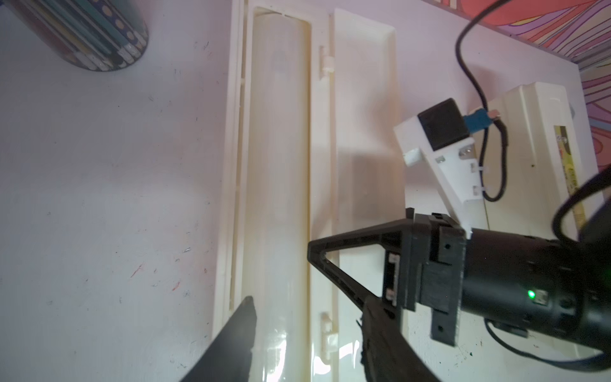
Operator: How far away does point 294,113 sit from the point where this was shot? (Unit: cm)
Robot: 18.7 cm
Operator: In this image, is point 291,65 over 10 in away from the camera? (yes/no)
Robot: No
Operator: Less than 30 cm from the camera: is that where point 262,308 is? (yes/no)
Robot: Yes
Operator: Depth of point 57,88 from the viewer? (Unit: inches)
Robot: 7.7 in
